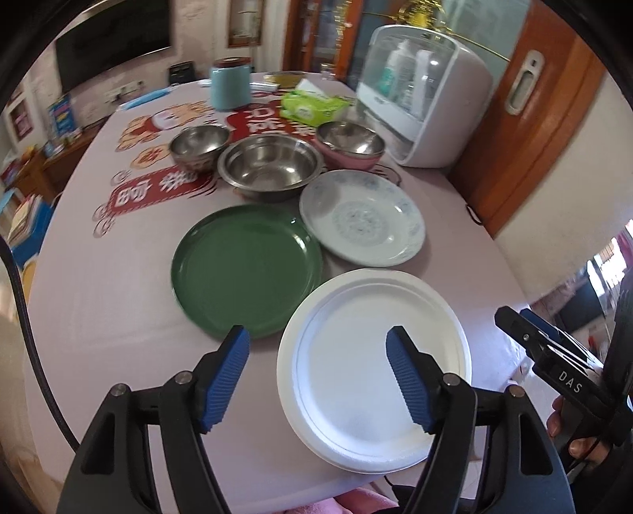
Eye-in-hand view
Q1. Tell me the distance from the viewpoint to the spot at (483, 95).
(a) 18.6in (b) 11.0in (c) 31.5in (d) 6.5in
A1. b

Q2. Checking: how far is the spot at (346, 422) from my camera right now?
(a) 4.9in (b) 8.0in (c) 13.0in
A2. b

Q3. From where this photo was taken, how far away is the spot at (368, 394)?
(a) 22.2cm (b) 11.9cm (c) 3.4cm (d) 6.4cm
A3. a

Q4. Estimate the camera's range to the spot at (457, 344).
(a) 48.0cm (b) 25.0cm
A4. b

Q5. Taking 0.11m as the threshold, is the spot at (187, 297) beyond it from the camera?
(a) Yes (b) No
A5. a

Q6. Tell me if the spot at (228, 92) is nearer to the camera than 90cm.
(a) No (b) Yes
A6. b

